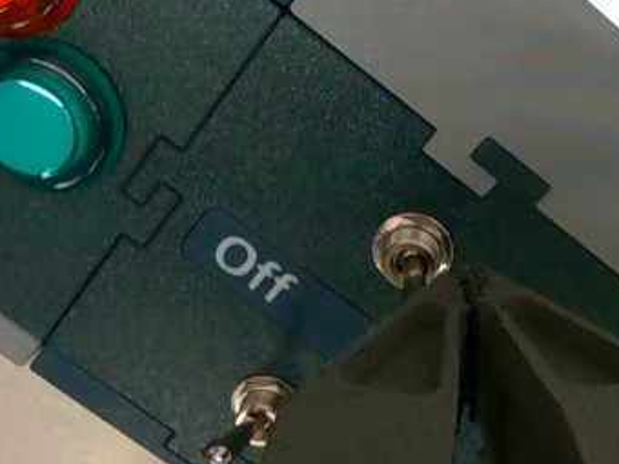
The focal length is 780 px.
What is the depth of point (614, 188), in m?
0.155
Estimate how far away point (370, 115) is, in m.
0.155
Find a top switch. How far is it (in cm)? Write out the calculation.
Location: (412, 244)
Edge pixels: (374, 262), (450, 236)
Size in pixels = √((450 − 374)² + (262 − 236)²) = 80 px
Real size ≈ 1.7 cm
Depth = focal length × real size ÷ size in pixels = 780 × 1.7 ÷ 80 = 16.6 cm
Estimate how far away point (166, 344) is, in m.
0.177
